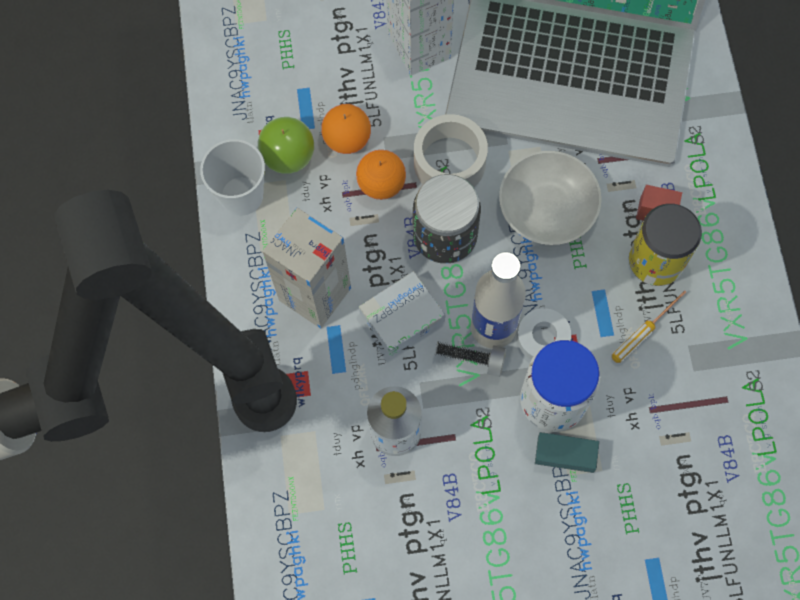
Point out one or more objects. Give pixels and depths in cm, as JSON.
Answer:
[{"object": "bowl", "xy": [550, 197], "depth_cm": 165.1}, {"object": "jar", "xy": [559, 385], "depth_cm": 143.1}]

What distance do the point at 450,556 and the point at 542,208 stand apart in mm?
476

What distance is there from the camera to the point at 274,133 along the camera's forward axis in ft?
5.300

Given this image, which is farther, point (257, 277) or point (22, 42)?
point (22, 42)

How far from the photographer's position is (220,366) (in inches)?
51.34

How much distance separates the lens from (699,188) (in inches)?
65.25

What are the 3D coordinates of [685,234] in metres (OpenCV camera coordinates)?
(0.352, -0.081, 1.519)

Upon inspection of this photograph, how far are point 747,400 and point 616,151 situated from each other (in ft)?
1.227

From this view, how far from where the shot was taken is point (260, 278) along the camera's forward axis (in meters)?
1.624

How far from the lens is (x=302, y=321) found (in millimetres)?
1605

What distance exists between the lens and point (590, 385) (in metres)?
1.431

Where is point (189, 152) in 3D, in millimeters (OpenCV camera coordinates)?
(-423, -296, 2471)

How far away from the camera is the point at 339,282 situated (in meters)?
1.547

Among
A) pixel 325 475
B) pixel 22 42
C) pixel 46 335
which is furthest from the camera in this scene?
pixel 22 42

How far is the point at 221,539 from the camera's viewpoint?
7.302 feet

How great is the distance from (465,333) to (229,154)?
38.8cm

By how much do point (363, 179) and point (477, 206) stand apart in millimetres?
170

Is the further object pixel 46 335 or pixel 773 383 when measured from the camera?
pixel 46 335
